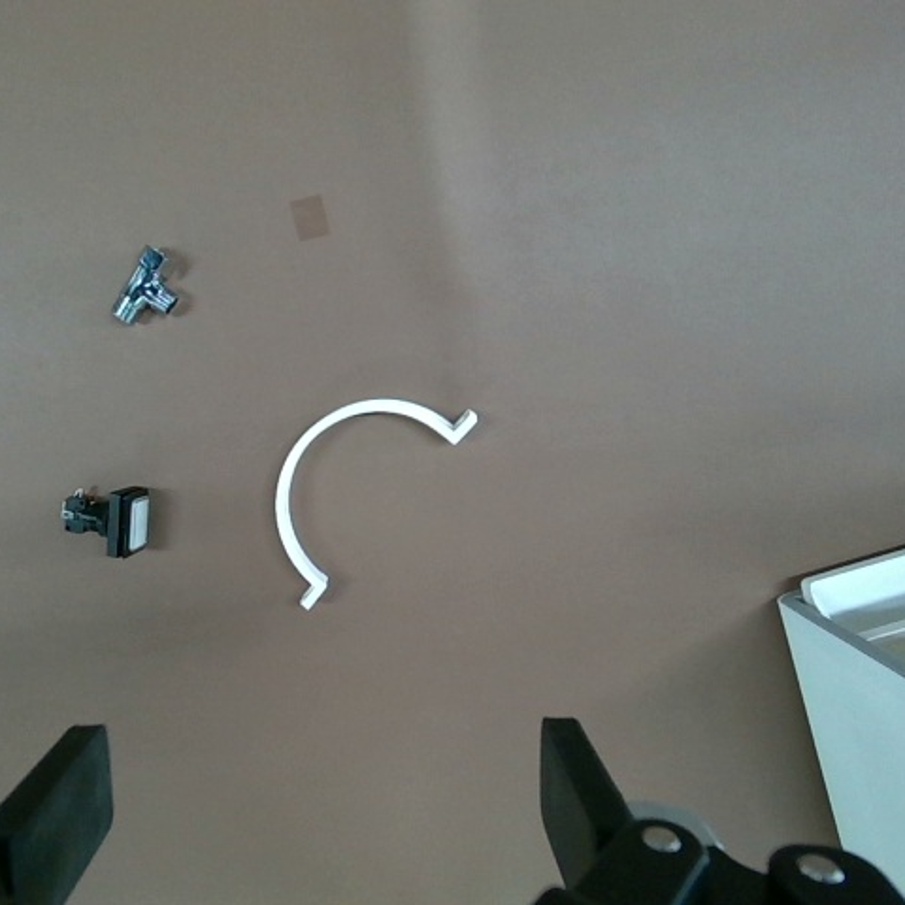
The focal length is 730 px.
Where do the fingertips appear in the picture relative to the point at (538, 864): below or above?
above
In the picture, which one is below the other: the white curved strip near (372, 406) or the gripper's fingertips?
the gripper's fingertips
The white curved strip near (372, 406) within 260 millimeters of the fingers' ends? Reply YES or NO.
NO
